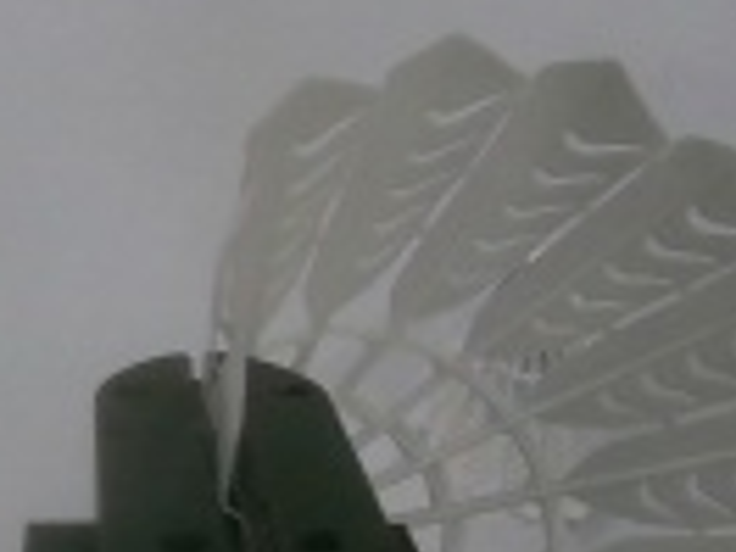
Prompt: Distance between the surface at column 632, row 409 and the surface at column 593, row 192 please
A. 21.3 centimetres
B. 3.2 centimetres
C. 11.3 centimetres
D. 6.0 centimetres
Response: B. 3.2 centimetres

Prompt: Distance between the held shuttlecock @ column 627, row 409 and the surface at column 225, row 515 please
A. 5.1 centimetres
B. 3.1 centimetres
C. 1.9 centimetres
D. 8.5 centimetres
Response: D. 8.5 centimetres

Prompt: Distance between the surface at column 655, row 175 and the surface at column 192, row 526 please
A. 11.7 centimetres
B. 7.7 centimetres
Response: B. 7.7 centimetres

